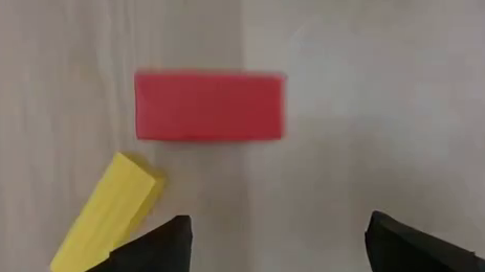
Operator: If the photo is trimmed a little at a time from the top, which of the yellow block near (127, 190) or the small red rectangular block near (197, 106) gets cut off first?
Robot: The small red rectangular block.
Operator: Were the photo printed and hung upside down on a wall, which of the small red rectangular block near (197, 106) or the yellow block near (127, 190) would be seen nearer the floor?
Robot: The small red rectangular block.
